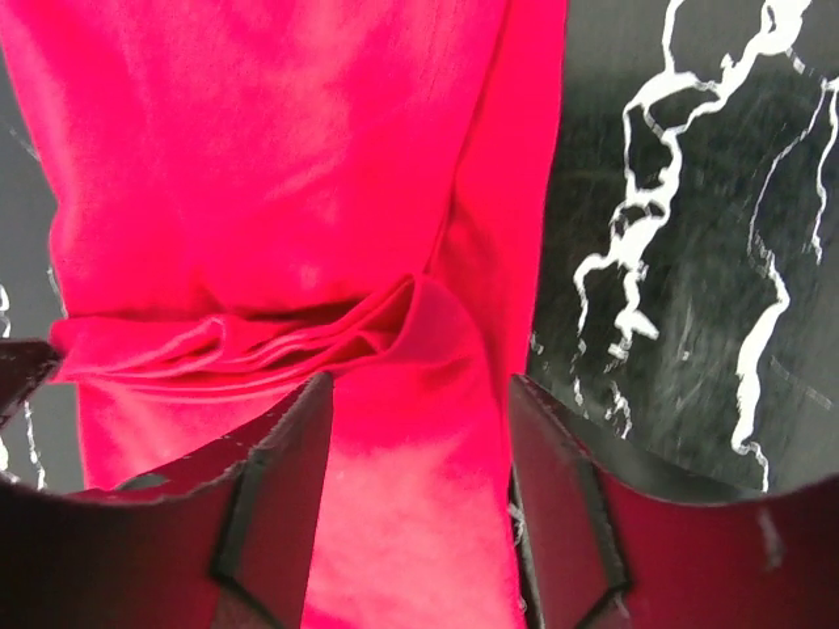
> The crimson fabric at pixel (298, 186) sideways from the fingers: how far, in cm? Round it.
Best guess: 4 centimetres to the left.
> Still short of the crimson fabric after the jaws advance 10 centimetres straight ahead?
No.
